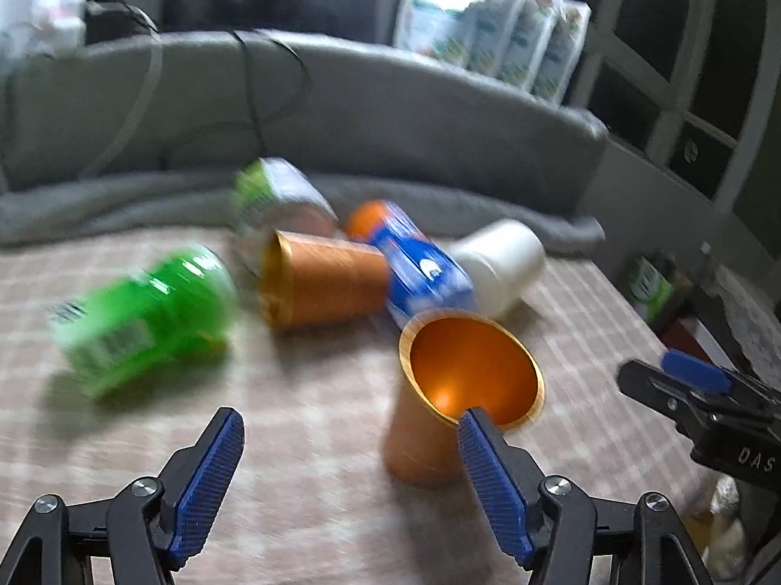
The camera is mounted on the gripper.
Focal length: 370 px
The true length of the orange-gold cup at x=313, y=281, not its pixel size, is four inches.
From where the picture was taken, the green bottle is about seven inches away.
